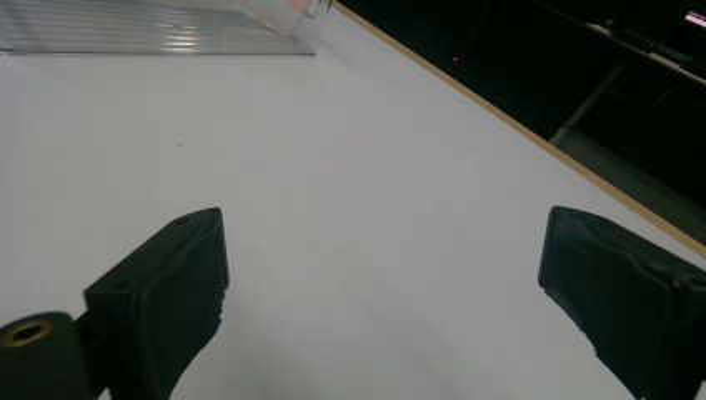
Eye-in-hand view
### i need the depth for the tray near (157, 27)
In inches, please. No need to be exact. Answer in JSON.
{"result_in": 12}

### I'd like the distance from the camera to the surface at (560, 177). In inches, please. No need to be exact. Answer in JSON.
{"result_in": 14}

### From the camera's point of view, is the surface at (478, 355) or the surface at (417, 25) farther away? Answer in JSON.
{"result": "surface at (417, 25)"}

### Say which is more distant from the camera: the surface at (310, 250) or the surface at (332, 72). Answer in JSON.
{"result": "surface at (332, 72)"}

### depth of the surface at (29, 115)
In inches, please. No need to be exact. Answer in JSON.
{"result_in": 7}

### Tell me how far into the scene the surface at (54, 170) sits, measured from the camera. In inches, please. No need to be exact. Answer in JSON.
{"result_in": 7}

